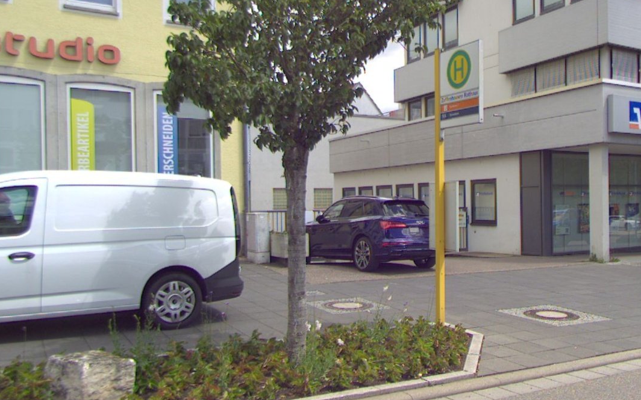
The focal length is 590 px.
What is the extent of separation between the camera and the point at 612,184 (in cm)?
1795

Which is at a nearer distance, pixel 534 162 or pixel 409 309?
pixel 409 309

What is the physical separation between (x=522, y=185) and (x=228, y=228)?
11.6 meters

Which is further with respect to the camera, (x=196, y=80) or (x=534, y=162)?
(x=534, y=162)

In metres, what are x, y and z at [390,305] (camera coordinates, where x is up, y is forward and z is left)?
(-1.47, 8.54, -1.02)

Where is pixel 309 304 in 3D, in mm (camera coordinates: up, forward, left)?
(-1433, 8464, 129)

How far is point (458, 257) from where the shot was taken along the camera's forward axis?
14594 mm

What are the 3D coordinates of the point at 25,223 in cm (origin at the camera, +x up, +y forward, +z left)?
(-29, 797, 373)

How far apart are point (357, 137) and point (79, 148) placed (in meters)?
13.7

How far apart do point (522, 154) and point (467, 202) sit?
291 cm

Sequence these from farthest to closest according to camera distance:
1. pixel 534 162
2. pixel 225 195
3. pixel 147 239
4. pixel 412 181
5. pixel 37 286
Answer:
pixel 412 181 → pixel 534 162 → pixel 225 195 → pixel 147 239 → pixel 37 286

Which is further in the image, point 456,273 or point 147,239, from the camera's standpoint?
point 456,273

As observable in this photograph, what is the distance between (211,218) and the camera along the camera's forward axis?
24.6 feet

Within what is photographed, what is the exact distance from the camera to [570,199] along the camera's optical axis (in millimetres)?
17148

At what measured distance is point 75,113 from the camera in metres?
13.4

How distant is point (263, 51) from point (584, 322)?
5.50 meters

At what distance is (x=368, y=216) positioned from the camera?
12.5 meters

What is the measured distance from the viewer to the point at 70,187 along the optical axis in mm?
6819

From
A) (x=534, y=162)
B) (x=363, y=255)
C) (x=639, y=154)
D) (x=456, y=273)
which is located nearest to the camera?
(x=456, y=273)

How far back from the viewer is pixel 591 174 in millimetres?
14736

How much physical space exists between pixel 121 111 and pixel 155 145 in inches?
39.3

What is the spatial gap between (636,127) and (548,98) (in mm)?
2374

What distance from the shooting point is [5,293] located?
21.2ft
